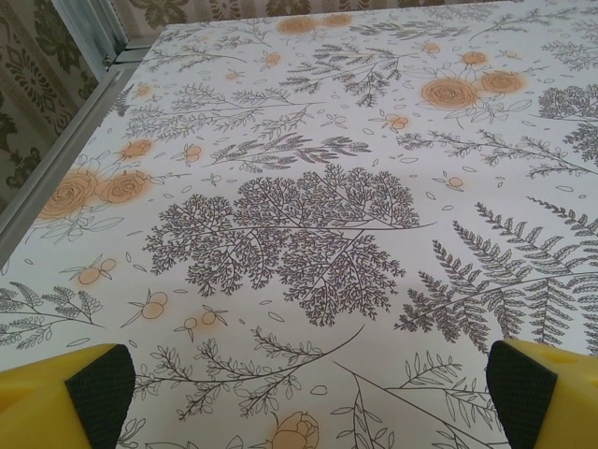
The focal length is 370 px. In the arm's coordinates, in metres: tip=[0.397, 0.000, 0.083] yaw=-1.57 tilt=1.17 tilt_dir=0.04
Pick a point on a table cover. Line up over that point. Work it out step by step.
Table cover: at (310, 214)
Spot straight below the gripper: (324, 421)
Error right in the image ≈ -0.003 m
Error up in the image ≈ 0.108 m
Image right, in the arm's axes = (cos(yaw), sin(yaw)) = (cos(-1.57), sin(-1.57)) = (0.001, -1.000)
Image up, in the arm's axes = (-sin(yaw), cos(yaw)) = (1.000, 0.001)
Move = error right × image right + error up × image up = -0.003 × (0.001, -1.000) + 0.108 × (1.000, 0.001) = (0.108, 0.003) m
Target = tip + move = (0.397, 0.000) + (0.108, 0.003) = (0.505, 0.003) m
Length of the move = √(0.108² + 0.003²) = 0.108 m
Lined up before moving (within 0.02 m)? 0.108 ≥ 0.02, so no
